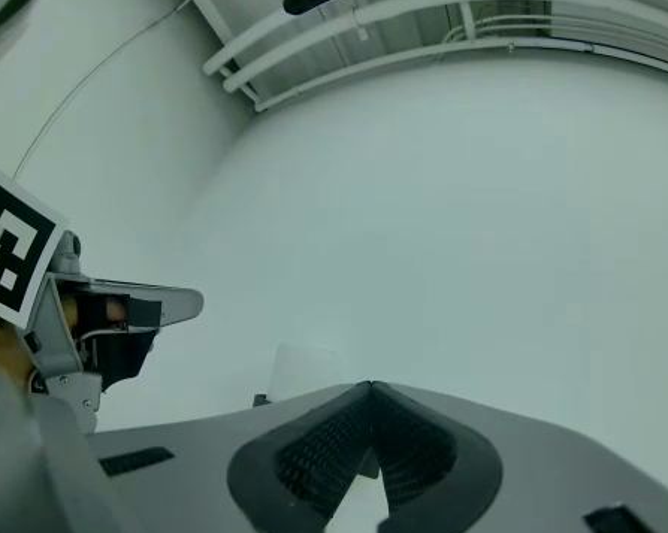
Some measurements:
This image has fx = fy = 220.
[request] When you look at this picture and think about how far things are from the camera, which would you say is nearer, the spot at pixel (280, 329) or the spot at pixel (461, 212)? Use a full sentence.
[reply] Between the spot at pixel (280, 329) and the spot at pixel (461, 212), the one that comes first in depth is the spot at pixel (461, 212).
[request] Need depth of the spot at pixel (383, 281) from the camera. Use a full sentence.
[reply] Measured from the camera, the spot at pixel (383, 281) is 389mm away.
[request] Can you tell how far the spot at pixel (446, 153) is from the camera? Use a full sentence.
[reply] From the lens, the spot at pixel (446, 153) is about 484mm away.
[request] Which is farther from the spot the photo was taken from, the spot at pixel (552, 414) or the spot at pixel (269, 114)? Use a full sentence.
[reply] Between the spot at pixel (552, 414) and the spot at pixel (269, 114), the more distant from the lens is the spot at pixel (269, 114).
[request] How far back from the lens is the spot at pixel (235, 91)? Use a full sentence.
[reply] The estimated depth of the spot at pixel (235, 91) from the camera is 1288mm.
